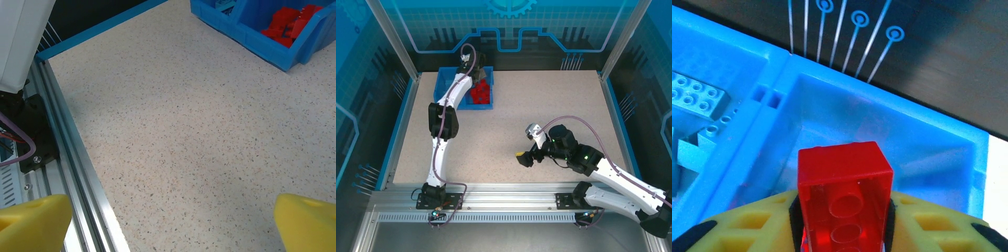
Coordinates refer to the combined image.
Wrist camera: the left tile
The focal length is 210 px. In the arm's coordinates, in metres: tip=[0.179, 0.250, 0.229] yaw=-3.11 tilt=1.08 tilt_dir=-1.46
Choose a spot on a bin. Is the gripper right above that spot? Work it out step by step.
Bin: pixel (262, 42)
Spot straight below the gripper: (196, 247)
Gap right in the image ≈ 0.157 m
Gap up in the image ≈ 0.334 m
Image right, in the arm's axes = (cos(yaw), sin(yaw)) = (cos(-3.11), sin(-3.11)) = (-1.000, -0.032)
Image up, in the arm's axes = (-sin(yaw), cos(yaw)) = (0.032, -1.000)
Move = gap right × image right + gap up × image up = 0.157 × (-1.000, -0.032) + 0.334 × (0.032, -1.000) = (-0.146, -0.339) m
Goal = tip + move = (0.179, 0.250) + (-0.146, -0.339) = (0.033, -0.089) m
Distance to move = √((-0.146)² + (-0.339)²) = 0.369 m
Lined up (within 0.02 m)? 0.369 ≥ 0.02, so no
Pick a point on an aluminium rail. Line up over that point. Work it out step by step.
Aluminium rail: pixel (79, 168)
Spot straight below the gripper: (196, 247)
Gap right in the image ≈ -0.199 m
Gap up in the image ≈ 0.127 m
Image right, in the arm's axes = (cos(yaw), sin(yaw)) = (cos(-3.11), sin(-3.11)) = (-1.000, -0.032)
Image up, in the arm's axes = (-sin(yaw), cos(yaw)) = (0.032, -1.000)
Move = gap right × image right + gap up × image up = -0.199 × (-1.000, -0.032) + 0.127 × (0.032, -1.000) = (0.203, -0.121) m
Goal = tip + move = (0.179, 0.250) + (0.203, -0.121) = (0.382, 0.129) m
Distance to move = √(0.203² + (-0.121)²) = 0.236 m
Lined up before the move (within 0.02 m)? 0.236 ≥ 0.02, so no
